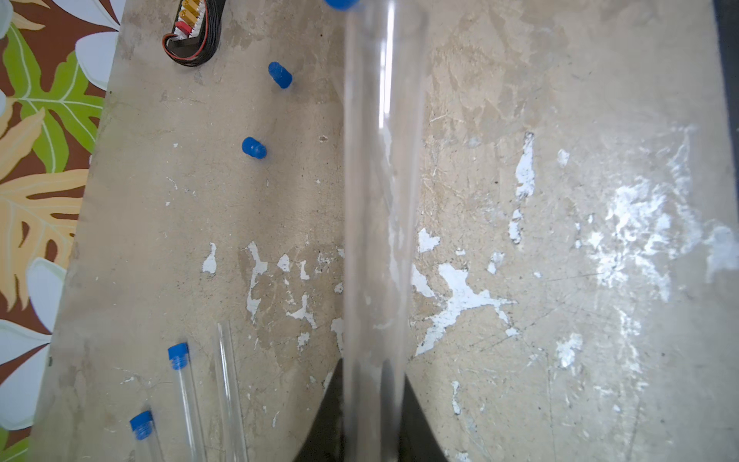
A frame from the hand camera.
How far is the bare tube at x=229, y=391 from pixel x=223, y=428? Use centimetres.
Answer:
3.0
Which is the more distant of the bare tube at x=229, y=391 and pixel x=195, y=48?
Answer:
pixel x=195, y=48
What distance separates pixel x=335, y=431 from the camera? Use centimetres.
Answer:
6.4
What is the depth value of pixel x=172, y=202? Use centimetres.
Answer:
31.4
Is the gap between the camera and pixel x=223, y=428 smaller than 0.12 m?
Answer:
No
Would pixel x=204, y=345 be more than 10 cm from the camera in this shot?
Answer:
Yes
